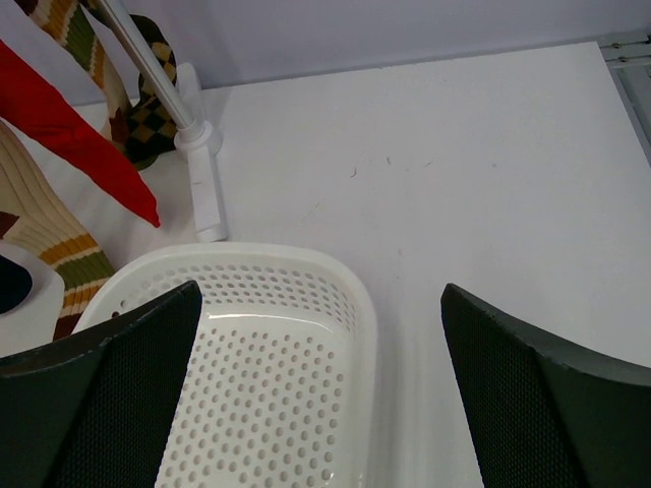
1. Which one's nearer to the gripper jaws — the white perforated basket seen at (275, 409) or the brown-tan striped sock seen at (37, 223)?
the white perforated basket
